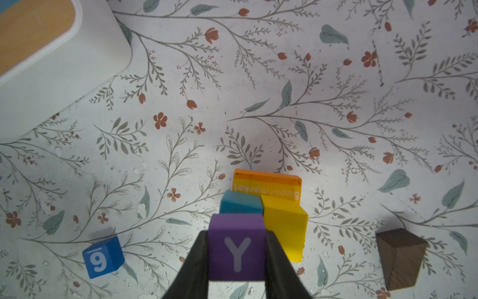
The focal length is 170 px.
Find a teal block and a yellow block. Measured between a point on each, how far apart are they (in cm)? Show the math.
Teal block: at (238, 202), depth ≈ 11.2 cm
Yellow block: at (256, 183), depth ≈ 14.1 cm
Gap in the image plane ≈ 1.7 cm
Depth gap = 14.1 − 11.2 = 2.9 cm
Total distance = √(gap in the image plane² + depth gap²) = √(1.7² + 2.9²) = 3.4 cm
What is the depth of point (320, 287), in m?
0.183
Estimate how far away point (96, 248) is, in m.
0.177
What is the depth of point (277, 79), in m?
0.182
